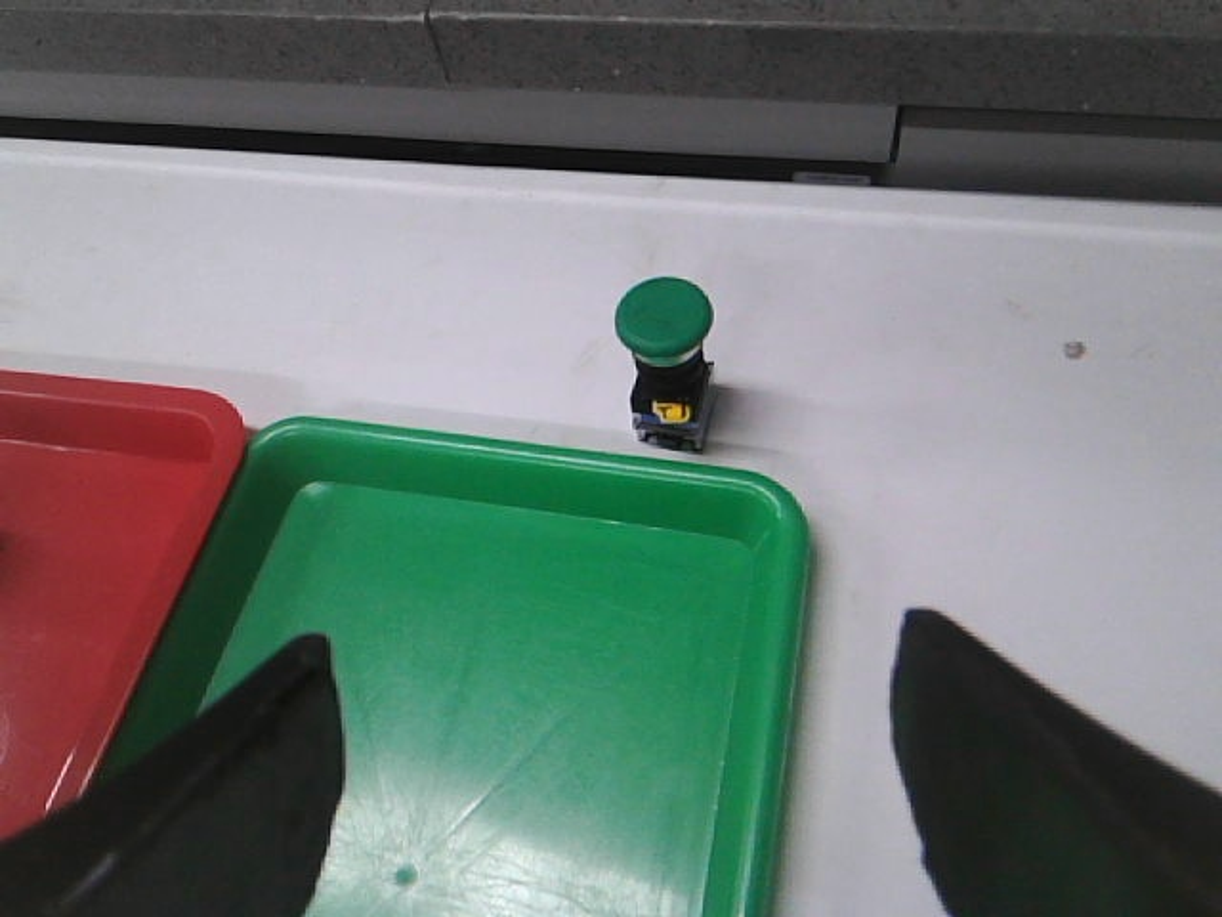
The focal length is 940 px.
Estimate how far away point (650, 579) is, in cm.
38.7
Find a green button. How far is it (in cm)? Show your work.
Pixel: (663, 316)
Edges: (615, 319), (711, 319)
Apparent size = 711 - 615 = 96 px
Actual size ~ 3.7 cm
Depth = focal length * actual size / apparent size = 940 * 3.7 / 96 = 36.2 cm
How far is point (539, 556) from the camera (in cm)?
39.9
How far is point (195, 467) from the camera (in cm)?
44.5
